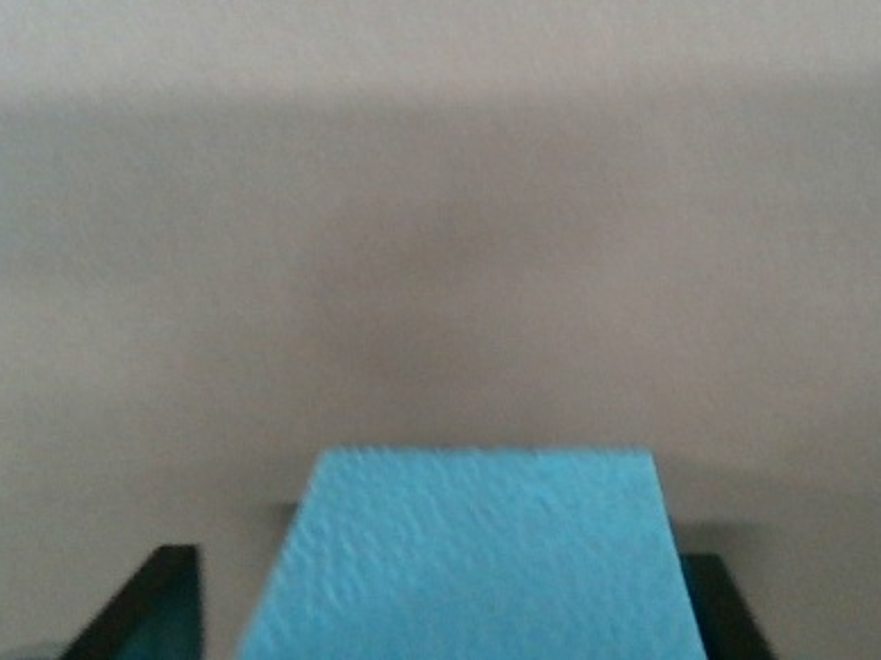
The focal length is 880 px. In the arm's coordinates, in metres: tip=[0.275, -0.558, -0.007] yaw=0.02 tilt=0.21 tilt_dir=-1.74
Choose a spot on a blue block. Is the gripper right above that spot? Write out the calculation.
Blue block: pixel (475, 636)
Spot straight below the gripper: (441, 594)
Gap right in the picture ≈ 0.011 m
Gap up in the picture ≈ 0.027 m (measured parallel to the ground, though from here the point appears below the landing spot)
Picture right, in the arm's axes = (cos(yaw), sin(yaw)) = (cos(0.02), sin(0.02)) = (1.000, 0.020)
Picture up, in the arm's axes = (-sin(yaw), cos(yaw)) = (-0.020, 1.000)
Move = gap right × picture right + gap up × picture up = 0.011 × (1.000, 0.020) + 0.027 × (-0.020, 1.000) = (0.010, 0.027) m
New position = tip + move = (0.275, -0.558) + (0.010, 0.027) = (0.285, -0.531) m
Length of the move = √(0.010² + 0.027²) = 0.029 m
Lined up (within 0.02 m)? 0.029 ≥ 0.02, so no
